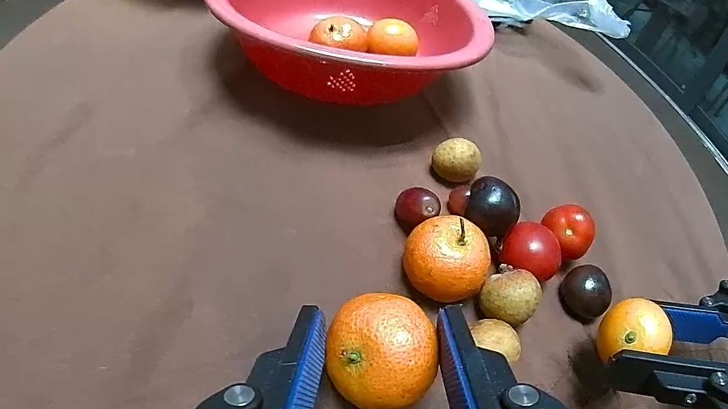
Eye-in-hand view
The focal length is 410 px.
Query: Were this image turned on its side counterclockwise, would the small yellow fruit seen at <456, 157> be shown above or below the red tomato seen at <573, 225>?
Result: below
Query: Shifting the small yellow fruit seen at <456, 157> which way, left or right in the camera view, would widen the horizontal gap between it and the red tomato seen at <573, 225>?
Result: left
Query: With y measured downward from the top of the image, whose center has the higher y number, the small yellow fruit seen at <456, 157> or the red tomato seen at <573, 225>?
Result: the red tomato
